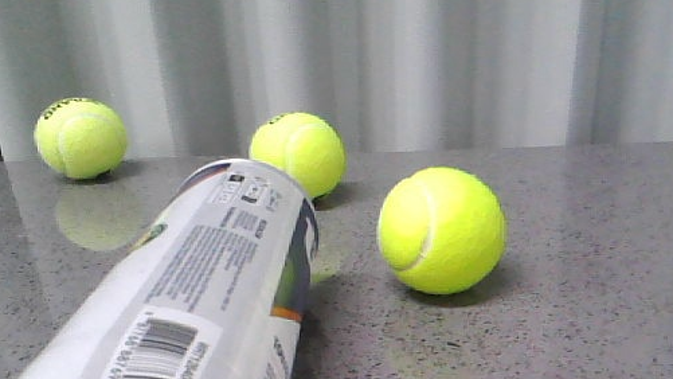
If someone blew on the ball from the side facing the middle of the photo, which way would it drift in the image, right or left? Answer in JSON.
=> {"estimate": "right"}
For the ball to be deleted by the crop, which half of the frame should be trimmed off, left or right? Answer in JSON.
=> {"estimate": "right"}
